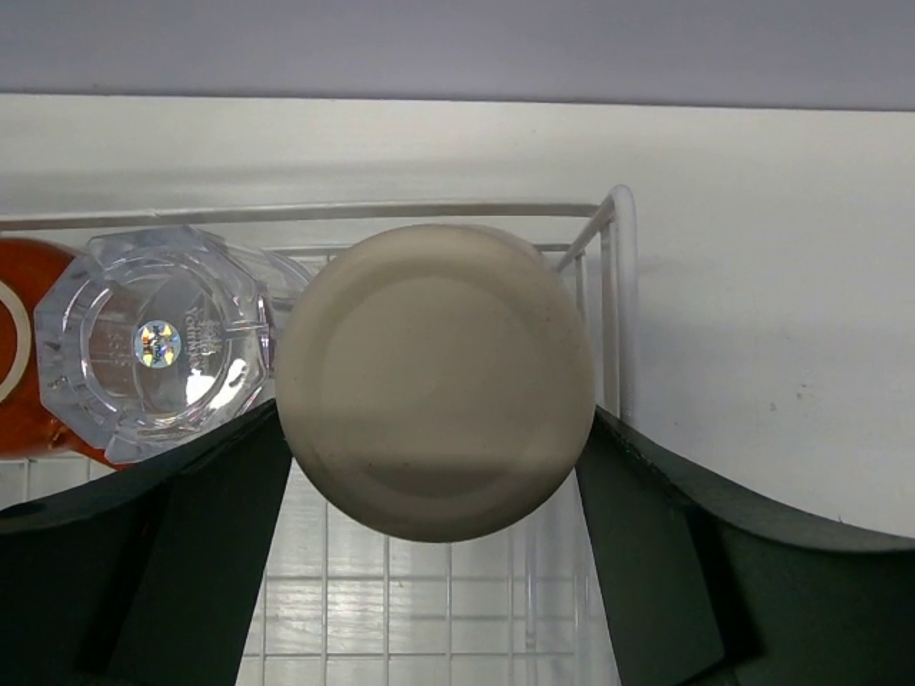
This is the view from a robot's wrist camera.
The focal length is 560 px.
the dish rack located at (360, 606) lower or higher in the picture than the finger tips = lower
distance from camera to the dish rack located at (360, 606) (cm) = 27.7
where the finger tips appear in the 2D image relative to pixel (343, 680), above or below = above
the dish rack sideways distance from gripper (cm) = left 4.1
